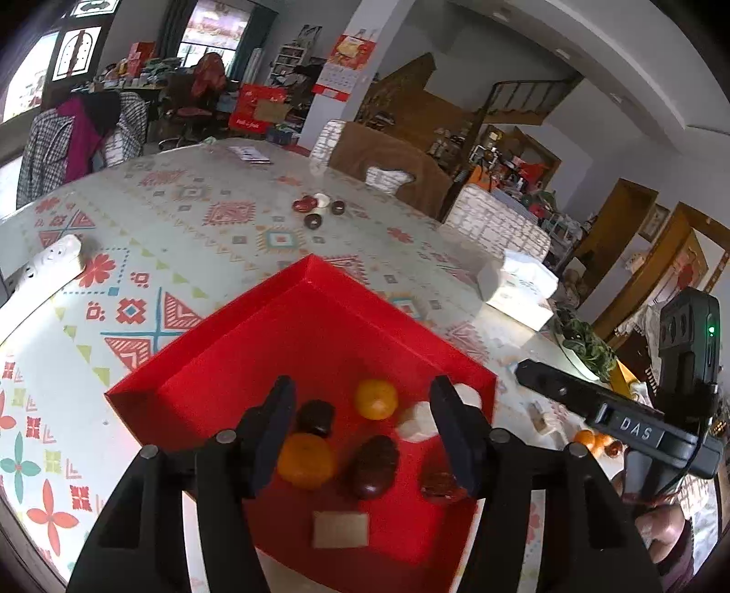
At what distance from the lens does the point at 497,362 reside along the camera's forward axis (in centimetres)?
34.7

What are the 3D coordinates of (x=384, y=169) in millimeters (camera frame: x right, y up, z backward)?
(69, 450, -838)

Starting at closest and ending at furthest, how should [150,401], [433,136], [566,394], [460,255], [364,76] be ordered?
[566,394] → [150,401] → [460,255] → [364,76] → [433,136]

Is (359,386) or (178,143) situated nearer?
(359,386)

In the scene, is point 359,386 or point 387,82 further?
point 387,82

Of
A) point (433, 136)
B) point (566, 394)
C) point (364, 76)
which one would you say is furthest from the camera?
point (433, 136)

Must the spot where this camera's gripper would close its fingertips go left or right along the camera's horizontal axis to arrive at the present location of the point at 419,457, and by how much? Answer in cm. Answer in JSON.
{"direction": "right", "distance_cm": 4.5}

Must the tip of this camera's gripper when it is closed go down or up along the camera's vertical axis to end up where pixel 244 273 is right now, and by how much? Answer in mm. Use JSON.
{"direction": "up", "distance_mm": 71}

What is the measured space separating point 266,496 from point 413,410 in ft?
0.399

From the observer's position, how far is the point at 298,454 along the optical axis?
0.143m

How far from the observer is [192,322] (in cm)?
21.0

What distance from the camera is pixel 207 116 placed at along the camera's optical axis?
87.74 inches

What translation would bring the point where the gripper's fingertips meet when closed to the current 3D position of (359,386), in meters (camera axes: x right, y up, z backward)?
(-0.003, -0.025, -0.076)

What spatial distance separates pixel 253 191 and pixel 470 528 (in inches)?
20.57

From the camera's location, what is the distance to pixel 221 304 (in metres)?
0.238

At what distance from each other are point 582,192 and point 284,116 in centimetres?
453.9

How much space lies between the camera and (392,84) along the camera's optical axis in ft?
9.603

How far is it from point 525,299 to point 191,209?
55.0cm

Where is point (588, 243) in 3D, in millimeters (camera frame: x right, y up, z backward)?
(3172, 902, -2939)

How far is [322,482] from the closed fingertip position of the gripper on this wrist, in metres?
0.073

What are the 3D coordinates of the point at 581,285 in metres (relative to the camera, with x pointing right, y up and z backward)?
(2.837, 0.280, -2.834)

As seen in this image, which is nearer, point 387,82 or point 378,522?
point 378,522

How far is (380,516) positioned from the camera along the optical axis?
0.502 ft

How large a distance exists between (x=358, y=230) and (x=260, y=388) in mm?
334

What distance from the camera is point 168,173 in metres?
0.373

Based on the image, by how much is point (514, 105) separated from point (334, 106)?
11.201ft

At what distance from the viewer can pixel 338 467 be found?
0.172m
